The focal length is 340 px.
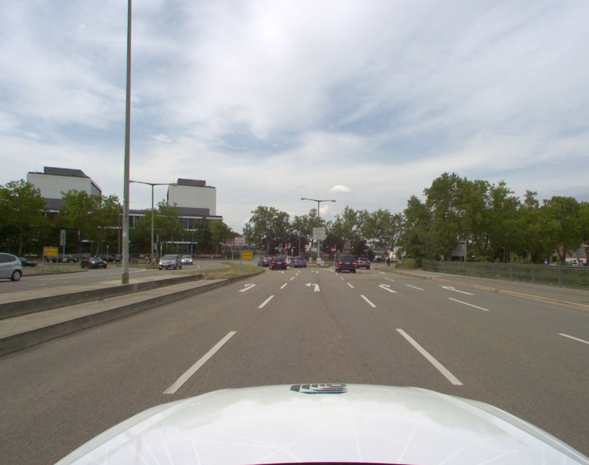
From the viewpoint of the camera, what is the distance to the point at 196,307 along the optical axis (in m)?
10.0

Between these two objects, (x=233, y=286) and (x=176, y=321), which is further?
(x=233, y=286)

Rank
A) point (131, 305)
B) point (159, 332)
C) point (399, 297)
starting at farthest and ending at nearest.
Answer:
point (399, 297), point (131, 305), point (159, 332)

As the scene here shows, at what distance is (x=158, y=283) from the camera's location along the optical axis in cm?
1386

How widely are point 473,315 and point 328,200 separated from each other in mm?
45196

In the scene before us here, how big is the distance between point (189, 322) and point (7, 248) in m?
76.1

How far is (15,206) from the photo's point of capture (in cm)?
6325

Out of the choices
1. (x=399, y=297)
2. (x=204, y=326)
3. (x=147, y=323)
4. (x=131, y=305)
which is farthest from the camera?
(x=399, y=297)

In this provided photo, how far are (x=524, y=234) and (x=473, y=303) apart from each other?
76.1 m

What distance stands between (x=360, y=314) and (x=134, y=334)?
5017 mm

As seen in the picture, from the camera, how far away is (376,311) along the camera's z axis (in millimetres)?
8846

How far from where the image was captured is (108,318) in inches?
320

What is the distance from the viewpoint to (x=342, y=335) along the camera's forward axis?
6.20 m

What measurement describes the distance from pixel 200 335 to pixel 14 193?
74.0m

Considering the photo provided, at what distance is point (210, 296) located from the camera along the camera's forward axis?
42.1 feet

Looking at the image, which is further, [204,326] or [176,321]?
[176,321]

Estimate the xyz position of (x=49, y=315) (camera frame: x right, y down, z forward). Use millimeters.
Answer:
(-5049, 1711, 7348)

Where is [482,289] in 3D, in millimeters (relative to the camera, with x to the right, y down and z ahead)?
(9103, 2718, 15912)

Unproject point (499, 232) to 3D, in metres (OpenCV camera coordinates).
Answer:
(44.89, 0.08, 72.63)

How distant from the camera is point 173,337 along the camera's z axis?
637cm

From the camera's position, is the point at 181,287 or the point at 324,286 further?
the point at 324,286

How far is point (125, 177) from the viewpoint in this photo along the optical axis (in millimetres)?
12147

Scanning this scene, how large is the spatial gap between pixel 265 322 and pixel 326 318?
1.40 metres
